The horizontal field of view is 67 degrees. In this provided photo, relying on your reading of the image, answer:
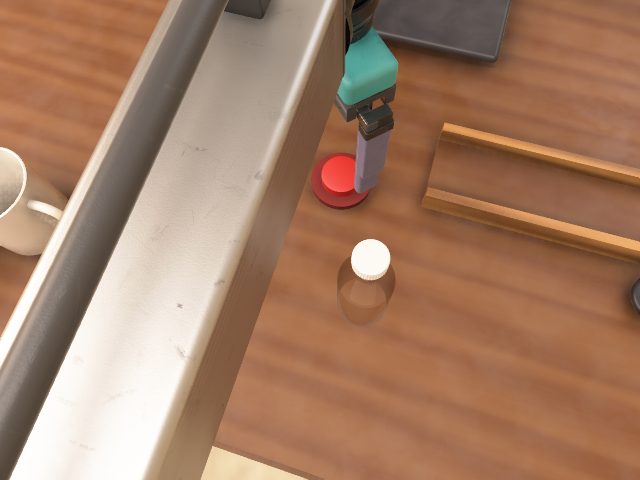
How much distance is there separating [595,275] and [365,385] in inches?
12.35

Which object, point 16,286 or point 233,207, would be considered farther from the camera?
point 16,286

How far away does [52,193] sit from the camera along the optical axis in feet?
1.970

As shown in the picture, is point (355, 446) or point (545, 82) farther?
point (545, 82)

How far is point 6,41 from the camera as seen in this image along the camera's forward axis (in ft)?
2.479

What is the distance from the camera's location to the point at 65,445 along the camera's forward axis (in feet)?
0.542

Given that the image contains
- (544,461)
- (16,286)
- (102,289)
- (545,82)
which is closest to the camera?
(102,289)

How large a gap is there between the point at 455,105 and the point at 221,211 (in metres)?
0.578

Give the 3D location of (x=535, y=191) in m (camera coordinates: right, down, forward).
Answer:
(0.277, -0.062, 0.625)

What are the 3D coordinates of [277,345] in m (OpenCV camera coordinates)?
(-0.051, 0.126, 0.581)

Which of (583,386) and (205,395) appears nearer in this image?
(205,395)

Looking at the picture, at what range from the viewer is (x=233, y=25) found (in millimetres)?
215

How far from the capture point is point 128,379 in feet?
0.560

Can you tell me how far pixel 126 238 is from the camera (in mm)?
187

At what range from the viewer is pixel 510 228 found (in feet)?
2.020

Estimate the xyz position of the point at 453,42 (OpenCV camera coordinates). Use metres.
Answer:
(0.189, -0.280, 0.689)

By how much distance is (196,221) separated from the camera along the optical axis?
7.39 inches

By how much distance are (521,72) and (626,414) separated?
468 millimetres

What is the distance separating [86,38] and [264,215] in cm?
71.2

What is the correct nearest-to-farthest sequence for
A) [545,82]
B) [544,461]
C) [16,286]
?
[544,461]
[16,286]
[545,82]

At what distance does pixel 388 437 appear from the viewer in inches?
21.34

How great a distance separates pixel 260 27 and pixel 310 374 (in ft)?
1.424

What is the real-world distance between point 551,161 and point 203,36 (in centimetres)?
56.6
